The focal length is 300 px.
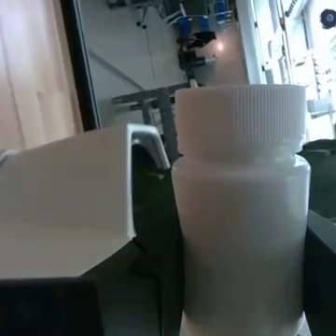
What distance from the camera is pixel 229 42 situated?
4.32m

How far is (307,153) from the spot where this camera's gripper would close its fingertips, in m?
0.13

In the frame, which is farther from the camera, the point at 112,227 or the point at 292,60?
the point at 292,60

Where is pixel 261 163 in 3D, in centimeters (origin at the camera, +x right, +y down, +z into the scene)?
(2.2, -0.1, 6.9)

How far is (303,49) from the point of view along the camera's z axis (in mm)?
3889

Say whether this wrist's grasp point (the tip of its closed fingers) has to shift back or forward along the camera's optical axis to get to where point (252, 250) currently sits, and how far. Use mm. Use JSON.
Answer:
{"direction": "back", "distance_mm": 35}

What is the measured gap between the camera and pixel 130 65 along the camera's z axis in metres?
3.80

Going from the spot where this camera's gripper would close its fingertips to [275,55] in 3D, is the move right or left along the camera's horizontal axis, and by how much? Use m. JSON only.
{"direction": "right", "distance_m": 1.484}

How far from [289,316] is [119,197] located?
12.4cm

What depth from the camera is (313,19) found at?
3.60 meters

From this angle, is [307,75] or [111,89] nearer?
[111,89]

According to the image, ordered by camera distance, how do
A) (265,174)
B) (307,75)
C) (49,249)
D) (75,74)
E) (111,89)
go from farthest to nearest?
1. (307,75)
2. (111,89)
3. (75,74)
4. (49,249)
5. (265,174)

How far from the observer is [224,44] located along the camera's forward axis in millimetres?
4353

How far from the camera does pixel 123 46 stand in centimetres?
364.0

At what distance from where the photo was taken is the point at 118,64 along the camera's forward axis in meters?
3.36

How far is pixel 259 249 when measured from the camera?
0.07m

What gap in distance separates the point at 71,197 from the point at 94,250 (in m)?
0.04

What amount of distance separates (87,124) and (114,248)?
0.987 feet

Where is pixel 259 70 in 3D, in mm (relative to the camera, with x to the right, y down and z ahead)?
(1321, -1406, 4208)

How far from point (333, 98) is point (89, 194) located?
409.0cm

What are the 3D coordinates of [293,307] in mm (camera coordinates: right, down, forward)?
(34, 38, 79)

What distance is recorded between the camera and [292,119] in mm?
69

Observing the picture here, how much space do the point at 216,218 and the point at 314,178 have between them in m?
0.16

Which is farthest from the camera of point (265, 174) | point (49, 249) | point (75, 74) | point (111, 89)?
point (111, 89)

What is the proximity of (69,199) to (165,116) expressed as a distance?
112.07 inches

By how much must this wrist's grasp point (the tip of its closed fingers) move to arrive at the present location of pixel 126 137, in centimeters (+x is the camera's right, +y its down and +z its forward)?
(-5.3, -3.7, 9.5)
